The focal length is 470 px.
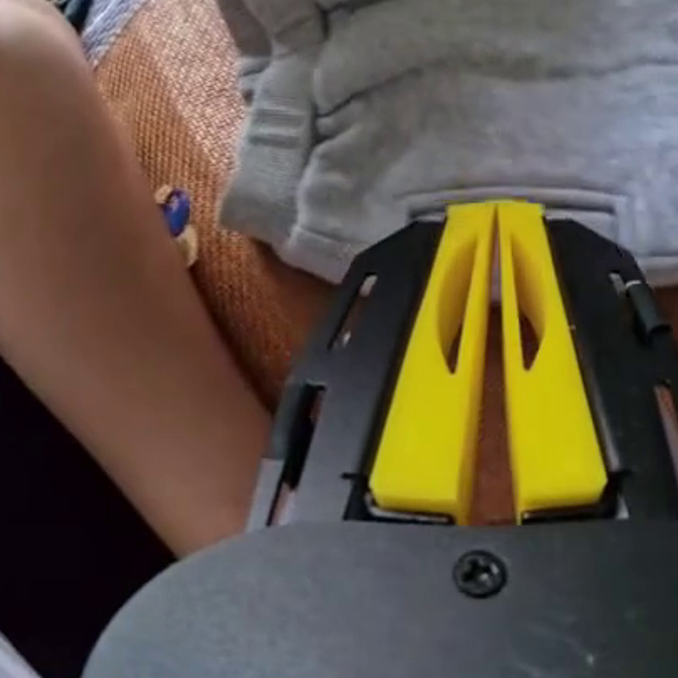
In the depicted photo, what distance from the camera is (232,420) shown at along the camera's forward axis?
0.812 ft

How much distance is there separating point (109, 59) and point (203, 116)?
0.152m

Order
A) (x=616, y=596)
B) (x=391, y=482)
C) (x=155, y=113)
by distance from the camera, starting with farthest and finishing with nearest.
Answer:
(x=155, y=113) > (x=391, y=482) > (x=616, y=596)

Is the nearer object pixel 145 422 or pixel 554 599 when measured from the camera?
pixel 554 599

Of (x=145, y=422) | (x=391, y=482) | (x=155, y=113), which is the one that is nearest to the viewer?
(x=391, y=482)

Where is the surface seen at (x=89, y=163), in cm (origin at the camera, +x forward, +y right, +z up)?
(22.9, -13.7, 8.0)

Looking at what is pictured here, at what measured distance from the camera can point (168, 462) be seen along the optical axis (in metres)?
0.232

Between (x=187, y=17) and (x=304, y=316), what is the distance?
0.264 m

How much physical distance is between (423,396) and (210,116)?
28.9 centimetres

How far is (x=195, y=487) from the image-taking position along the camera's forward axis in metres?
0.230

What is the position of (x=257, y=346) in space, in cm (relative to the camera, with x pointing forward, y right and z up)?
(27.6, -4.6, -0.5)

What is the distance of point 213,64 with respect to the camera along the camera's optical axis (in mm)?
303

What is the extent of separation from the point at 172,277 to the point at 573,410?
0.242 metres

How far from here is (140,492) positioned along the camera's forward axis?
240 mm

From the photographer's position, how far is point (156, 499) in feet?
0.779

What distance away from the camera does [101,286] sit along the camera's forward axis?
23.0cm

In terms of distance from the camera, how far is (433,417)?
0.074 metres

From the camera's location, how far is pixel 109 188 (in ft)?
0.789

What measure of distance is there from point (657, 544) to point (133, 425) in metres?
0.233

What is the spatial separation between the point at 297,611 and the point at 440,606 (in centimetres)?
1.7

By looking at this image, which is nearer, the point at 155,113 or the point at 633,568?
the point at 633,568

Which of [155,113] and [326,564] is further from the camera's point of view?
[155,113]

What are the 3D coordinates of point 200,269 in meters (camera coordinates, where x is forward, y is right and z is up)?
(0.296, -0.087, 0.039)
